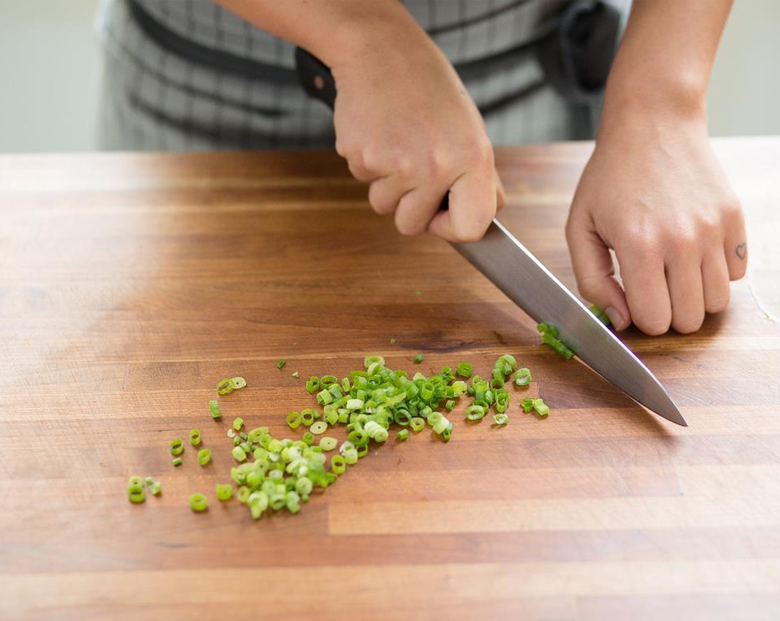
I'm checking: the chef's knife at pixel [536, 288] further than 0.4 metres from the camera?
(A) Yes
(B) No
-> A
